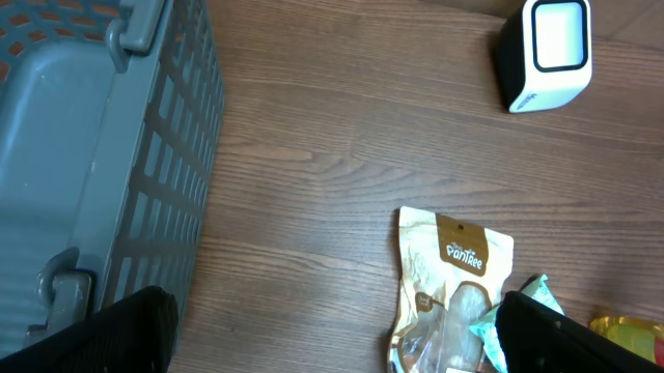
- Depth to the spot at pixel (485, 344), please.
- 36 cm
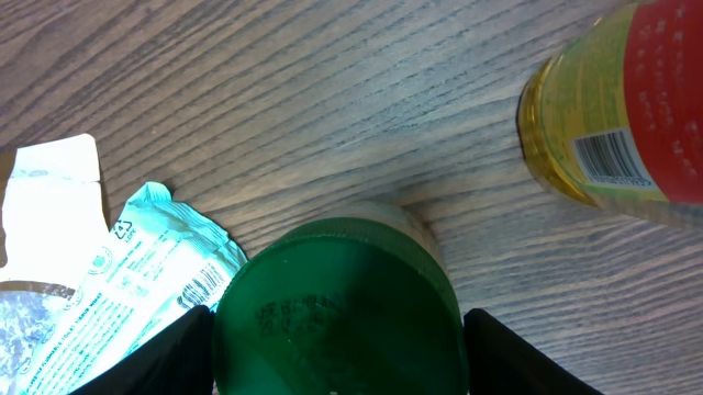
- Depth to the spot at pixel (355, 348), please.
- 8 cm
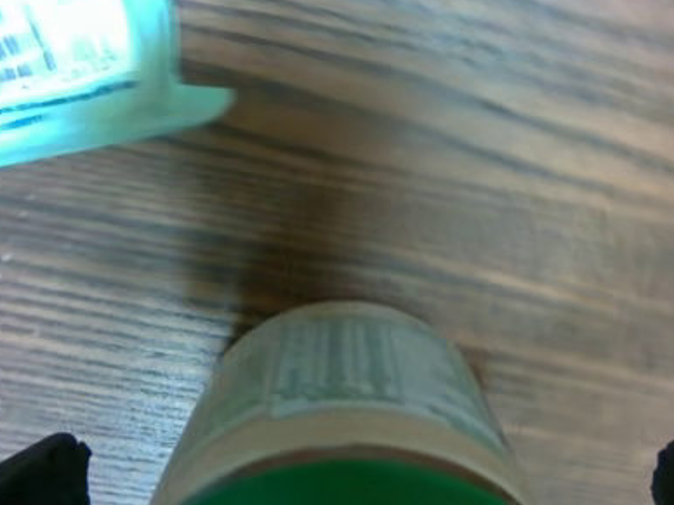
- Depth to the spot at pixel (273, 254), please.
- 13 cm
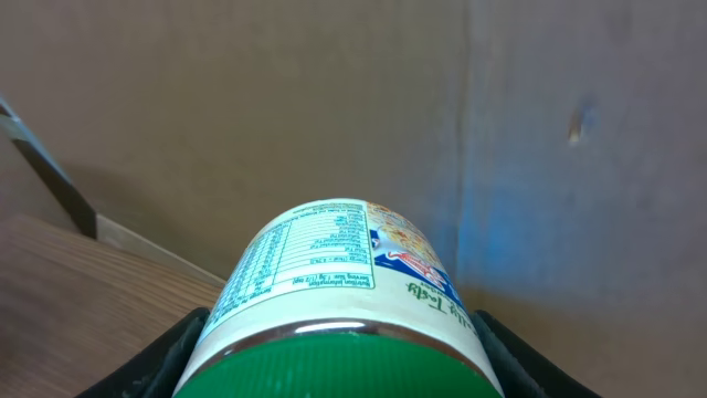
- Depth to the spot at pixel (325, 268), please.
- 7 cm
